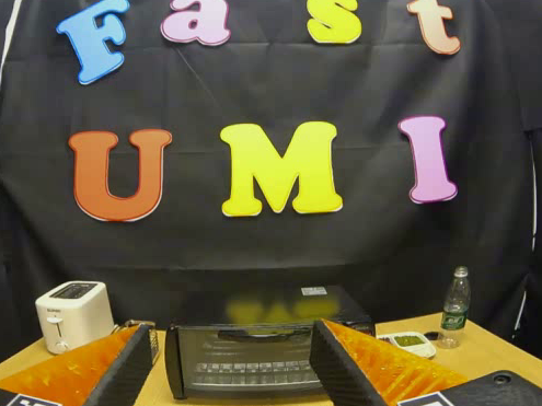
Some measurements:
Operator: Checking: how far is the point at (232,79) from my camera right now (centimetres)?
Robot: about 97.2 cm
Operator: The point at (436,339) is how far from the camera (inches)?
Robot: about 27.7 in
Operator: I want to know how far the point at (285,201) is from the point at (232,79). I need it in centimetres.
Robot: about 43.8 cm
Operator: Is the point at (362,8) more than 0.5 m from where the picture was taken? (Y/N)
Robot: Y
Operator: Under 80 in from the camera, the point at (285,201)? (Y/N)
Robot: Y
